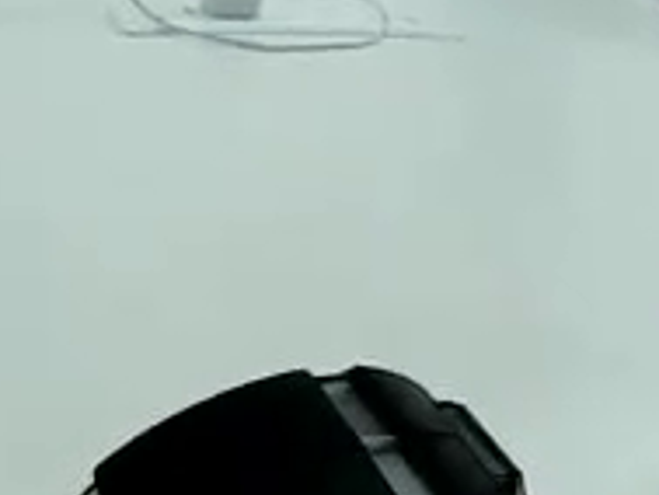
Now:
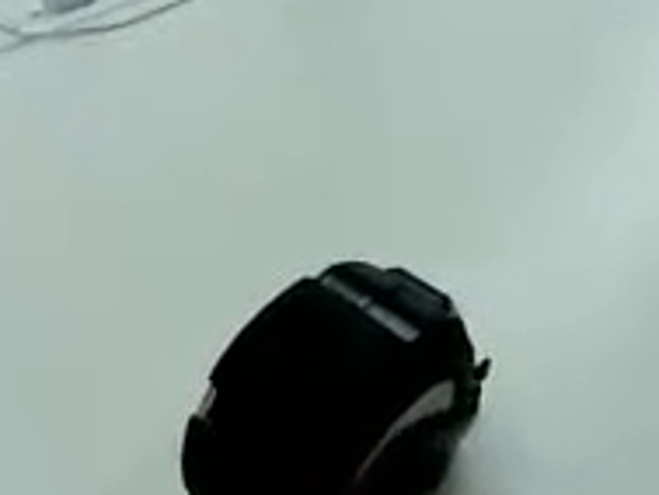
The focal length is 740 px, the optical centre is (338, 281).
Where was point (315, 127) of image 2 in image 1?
[441, 213]
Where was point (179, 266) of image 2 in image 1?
[214, 315]
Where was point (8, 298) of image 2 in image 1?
[5, 279]
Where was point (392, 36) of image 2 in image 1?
[560, 148]
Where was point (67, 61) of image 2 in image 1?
[200, 65]
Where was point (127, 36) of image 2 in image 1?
[272, 61]
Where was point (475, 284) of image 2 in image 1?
[568, 455]
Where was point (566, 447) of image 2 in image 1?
out of view
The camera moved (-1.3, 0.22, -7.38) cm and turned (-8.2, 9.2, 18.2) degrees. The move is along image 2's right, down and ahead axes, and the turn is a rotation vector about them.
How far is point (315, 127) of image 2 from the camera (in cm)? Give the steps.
Match in image 1: (441, 213)
Lens distortion: small
Corrected for the turn = (441, 213) rotated by (8.2, -9.2, -18.2) degrees = (281, 96)
Disparity in x = 281 - 315 = -34 px
Pixels from centre = 281 - 338 = -57 px
Depth = (focal length · move right - pixels from centre · move ahead) / disparity = (740 · (-1.3) - (-57) · (-7.38)) / (-34) = (-962 - 420.66) / (-34) = -1382.66 / (-34) = 40.7 cm
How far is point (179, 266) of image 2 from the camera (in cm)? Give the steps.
Match in image 1: (214, 315)
Lens distortion: small
Corrected for the turn = (214, 315) rotated by (8.2, -9.2, -18.2) degrees = (90, 268)
Disparity in x = 90 - 179 = -89 px
Pixels from centre = 90 - 338 = -248 px
Depth = (focal length · move right - pixels from centre · move ahead) / disparity = (740 · (-1.3) - (-248) · (-7.38)) / (-89) = (-962 - 1830.24) / (-89) = -2792.24 / (-89) = 31.4 cm
